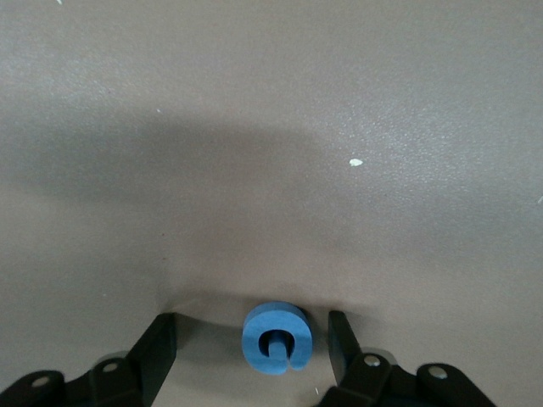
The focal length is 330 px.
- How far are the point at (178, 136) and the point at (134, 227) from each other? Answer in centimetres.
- 4.4 cm
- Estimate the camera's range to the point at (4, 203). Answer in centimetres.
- 13.8 cm
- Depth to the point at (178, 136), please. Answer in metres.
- 0.135 m
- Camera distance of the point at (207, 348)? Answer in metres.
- 0.150 m
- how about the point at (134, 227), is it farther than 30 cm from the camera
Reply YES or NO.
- NO
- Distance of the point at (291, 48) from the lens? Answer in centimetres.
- 13.0 cm
